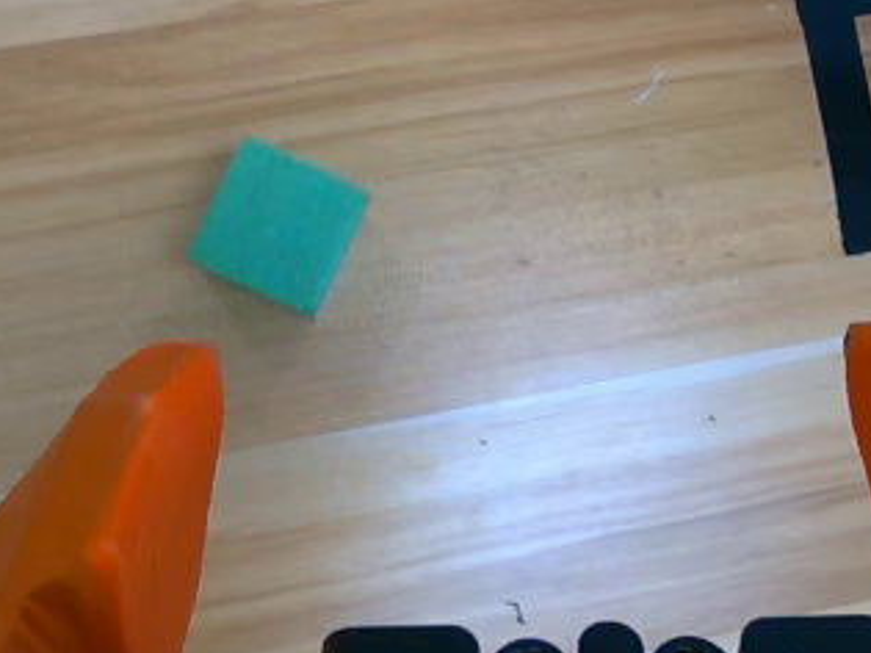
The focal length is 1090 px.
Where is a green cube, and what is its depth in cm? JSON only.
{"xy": [280, 228], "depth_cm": 31.3}
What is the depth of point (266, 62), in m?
0.356
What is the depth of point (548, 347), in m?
0.364
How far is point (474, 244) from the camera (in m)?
0.362
